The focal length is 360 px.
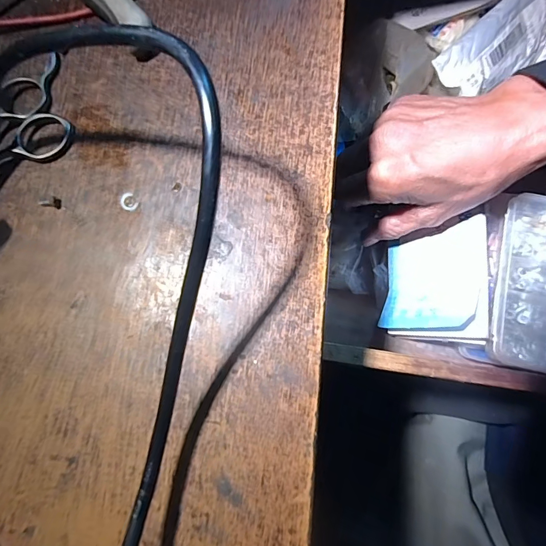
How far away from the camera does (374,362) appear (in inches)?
9.35

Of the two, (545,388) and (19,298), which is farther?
(545,388)

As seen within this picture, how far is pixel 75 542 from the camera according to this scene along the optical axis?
0.491 ft

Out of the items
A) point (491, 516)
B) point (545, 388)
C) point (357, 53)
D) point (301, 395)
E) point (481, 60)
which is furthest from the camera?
point (491, 516)

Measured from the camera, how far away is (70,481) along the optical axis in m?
0.15

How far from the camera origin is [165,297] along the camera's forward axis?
6.72 inches

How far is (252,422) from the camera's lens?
15.7 cm

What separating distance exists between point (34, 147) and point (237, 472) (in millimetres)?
187

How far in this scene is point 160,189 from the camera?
18.2cm

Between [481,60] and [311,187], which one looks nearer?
[311,187]

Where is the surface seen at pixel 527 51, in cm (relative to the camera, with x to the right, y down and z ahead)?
(21.5, -18.8, 30.9)

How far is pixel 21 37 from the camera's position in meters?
0.20

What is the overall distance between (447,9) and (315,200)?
0.904 ft

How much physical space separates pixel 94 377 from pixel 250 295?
0.08 meters

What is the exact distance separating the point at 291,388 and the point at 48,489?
11.1 cm

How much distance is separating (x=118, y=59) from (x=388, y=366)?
24.1 centimetres

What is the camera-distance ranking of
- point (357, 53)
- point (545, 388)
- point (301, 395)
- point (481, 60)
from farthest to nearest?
1. point (357, 53)
2. point (481, 60)
3. point (545, 388)
4. point (301, 395)

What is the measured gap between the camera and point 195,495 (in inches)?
5.97

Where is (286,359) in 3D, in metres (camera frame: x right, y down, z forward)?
(0.006, 0.038, 0.162)

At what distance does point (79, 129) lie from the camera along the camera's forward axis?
19.0 cm

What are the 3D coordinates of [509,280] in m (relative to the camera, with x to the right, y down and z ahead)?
(0.171, 0.006, 0.264)

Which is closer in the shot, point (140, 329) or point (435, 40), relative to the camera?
point (140, 329)

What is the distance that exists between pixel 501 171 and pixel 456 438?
0.28 meters
